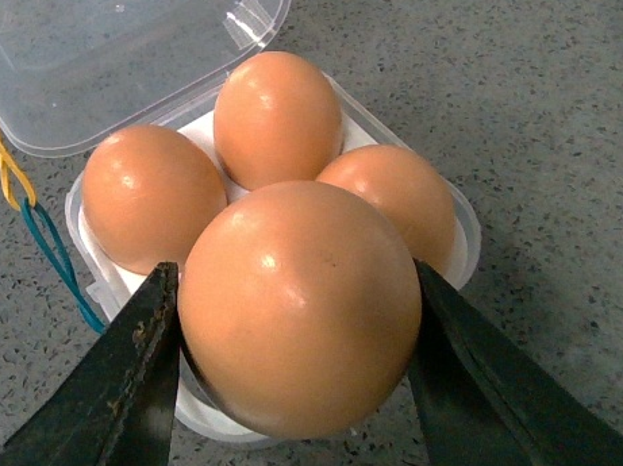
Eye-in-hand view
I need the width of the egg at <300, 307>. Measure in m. That'd be about 0.039 m.
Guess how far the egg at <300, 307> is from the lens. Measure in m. It's roughly 0.076 m from the lens.
